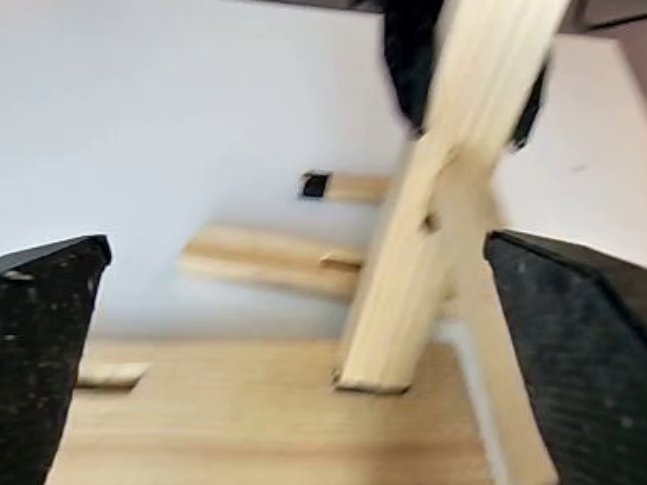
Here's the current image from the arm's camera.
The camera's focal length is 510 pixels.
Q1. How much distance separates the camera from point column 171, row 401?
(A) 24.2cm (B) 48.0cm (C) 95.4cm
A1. A

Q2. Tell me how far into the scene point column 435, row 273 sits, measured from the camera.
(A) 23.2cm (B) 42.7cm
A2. A

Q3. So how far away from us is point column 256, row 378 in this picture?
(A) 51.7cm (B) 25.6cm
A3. B

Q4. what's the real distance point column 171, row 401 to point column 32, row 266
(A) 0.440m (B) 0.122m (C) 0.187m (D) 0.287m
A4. C

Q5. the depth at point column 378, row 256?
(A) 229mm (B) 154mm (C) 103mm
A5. A

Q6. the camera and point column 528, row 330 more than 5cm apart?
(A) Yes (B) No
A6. A

